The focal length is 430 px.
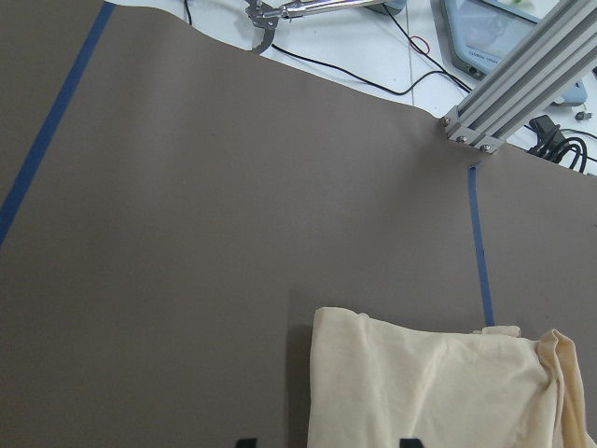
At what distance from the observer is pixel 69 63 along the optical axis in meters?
0.358

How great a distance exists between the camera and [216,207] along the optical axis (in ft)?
1.144

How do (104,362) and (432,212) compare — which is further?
(432,212)

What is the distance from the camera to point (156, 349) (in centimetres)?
28.6

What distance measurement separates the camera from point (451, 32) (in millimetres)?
771

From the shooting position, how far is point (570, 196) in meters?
0.530

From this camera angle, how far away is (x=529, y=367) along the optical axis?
0.385 meters

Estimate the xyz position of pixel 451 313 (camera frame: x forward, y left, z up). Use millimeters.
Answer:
(387, -135, -77)

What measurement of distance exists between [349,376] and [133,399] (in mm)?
149

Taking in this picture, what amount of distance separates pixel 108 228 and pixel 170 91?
0.143 m

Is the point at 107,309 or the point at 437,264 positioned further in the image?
the point at 437,264

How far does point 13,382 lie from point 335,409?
0.667 feet

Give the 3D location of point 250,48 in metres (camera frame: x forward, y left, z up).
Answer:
(0.596, 0.067, 0.245)

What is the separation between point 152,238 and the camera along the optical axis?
31.8 cm

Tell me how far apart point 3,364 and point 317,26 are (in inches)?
23.95

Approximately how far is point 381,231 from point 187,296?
0.185 m

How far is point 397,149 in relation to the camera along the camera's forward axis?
455mm

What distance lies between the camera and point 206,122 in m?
0.382

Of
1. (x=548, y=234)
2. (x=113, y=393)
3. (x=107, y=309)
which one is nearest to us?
(x=113, y=393)

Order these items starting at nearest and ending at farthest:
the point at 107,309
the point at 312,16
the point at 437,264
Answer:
the point at 107,309
the point at 437,264
the point at 312,16

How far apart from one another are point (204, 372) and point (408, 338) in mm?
166

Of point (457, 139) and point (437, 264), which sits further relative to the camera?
point (457, 139)

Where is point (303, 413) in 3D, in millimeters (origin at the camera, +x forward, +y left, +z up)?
(302, -3, -130)
